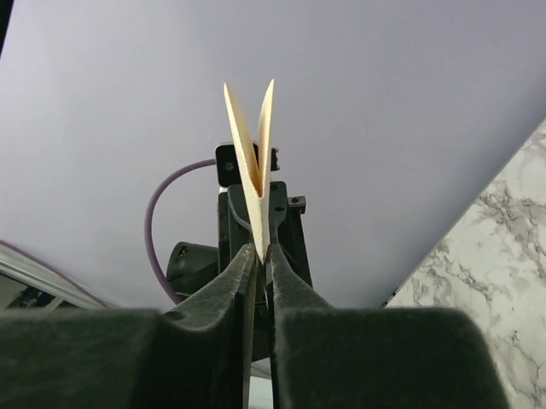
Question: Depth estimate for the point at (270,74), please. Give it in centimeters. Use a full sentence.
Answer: Looking through the camera, the point at (270,74) is about 61.3 centimeters away.

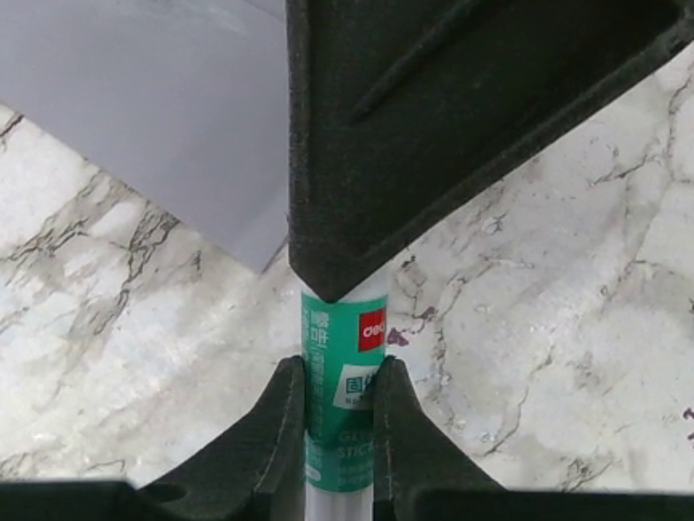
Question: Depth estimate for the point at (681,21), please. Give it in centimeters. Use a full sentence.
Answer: Looking through the camera, the point at (681,21) is about 8.2 centimeters away.

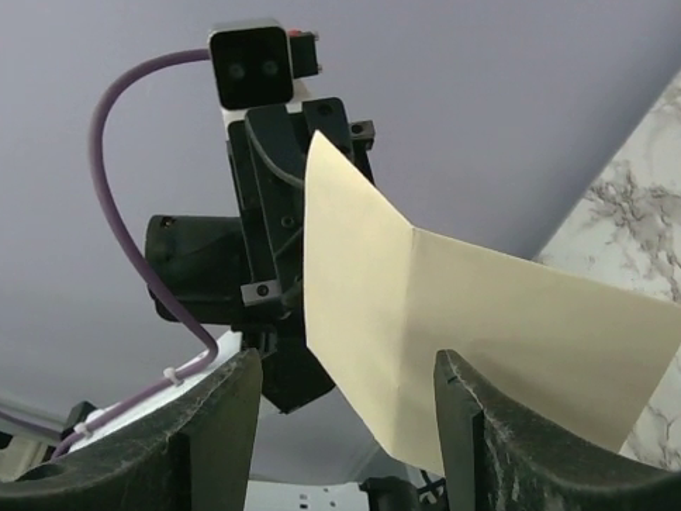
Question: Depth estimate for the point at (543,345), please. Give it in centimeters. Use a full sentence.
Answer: Looking through the camera, the point at (543,345) is about 14.7 centimeters away.

